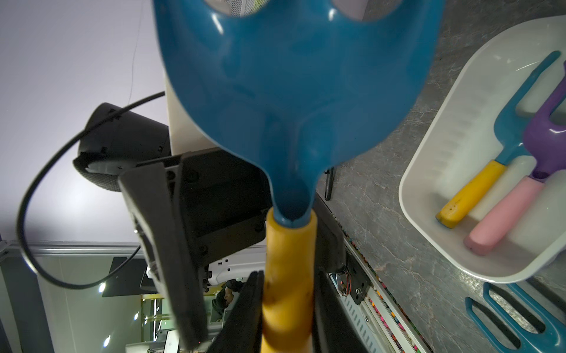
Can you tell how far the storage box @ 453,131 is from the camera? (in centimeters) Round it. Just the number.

28

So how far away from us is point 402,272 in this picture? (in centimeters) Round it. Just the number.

37

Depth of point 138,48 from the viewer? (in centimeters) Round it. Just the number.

51

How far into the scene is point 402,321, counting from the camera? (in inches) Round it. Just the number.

14

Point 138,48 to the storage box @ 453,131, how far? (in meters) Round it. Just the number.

0.70

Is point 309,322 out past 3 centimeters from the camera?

Yes.

